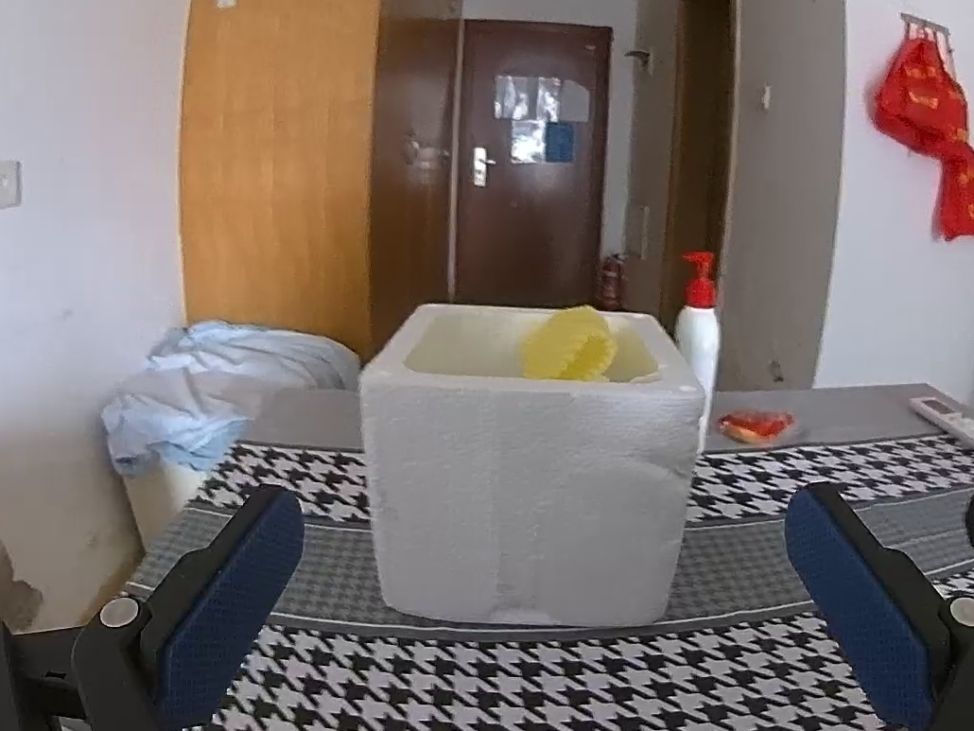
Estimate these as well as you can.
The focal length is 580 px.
the white foam box_width:
17.4 cm
camera range to the white foam box:
29.8 cm
